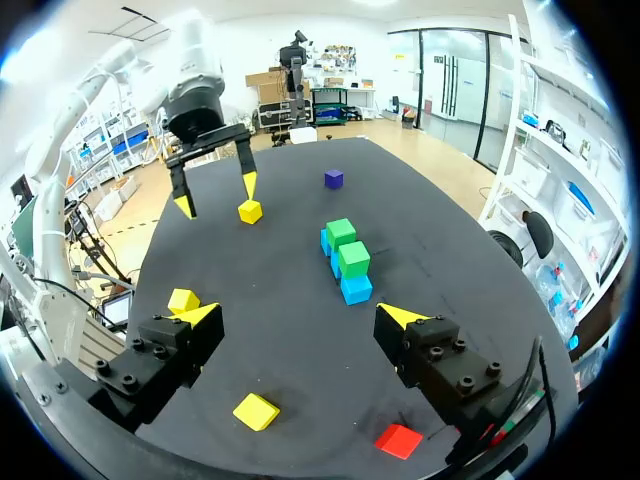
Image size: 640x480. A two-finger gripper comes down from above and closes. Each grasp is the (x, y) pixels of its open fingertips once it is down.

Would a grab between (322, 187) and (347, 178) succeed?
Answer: Yes

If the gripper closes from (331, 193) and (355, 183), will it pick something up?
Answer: No

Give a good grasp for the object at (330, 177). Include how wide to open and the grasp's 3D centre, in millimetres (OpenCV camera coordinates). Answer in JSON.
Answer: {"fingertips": [[323, 187], [344, 178]], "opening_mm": 66, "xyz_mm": [63, -113, 461]}

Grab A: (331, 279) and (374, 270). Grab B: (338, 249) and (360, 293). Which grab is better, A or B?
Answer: A

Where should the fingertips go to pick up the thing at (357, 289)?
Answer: [[333, 279], [373, 269]]

